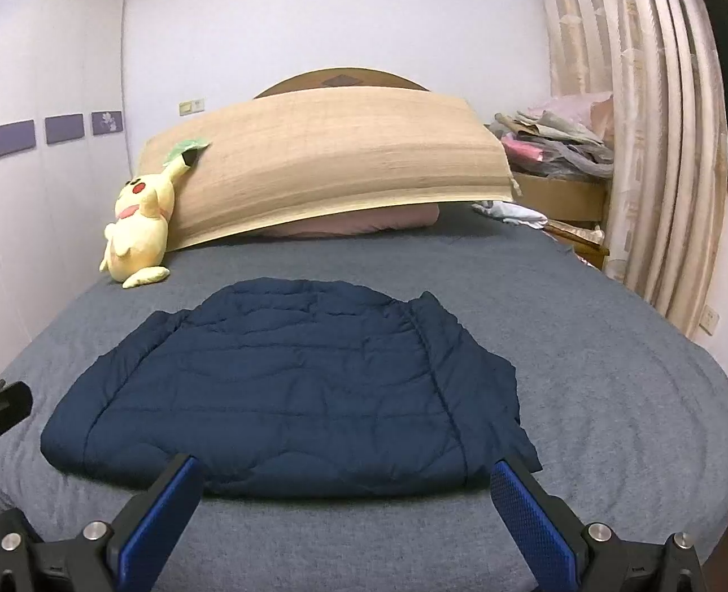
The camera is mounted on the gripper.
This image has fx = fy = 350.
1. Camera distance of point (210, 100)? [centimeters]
I'd estimate 139.2 centimeters.
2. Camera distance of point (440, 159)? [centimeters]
I'd estimate 72.8 centimeters.
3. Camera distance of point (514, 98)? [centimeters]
I'd estimate 150.2 centimeters.
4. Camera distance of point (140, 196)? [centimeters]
I'd estimate 65.7 centimeters.
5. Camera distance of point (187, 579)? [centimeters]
I'd estimate 15.4 centimeters.
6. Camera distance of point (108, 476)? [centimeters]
I'd estimate 21.3 centimeters.
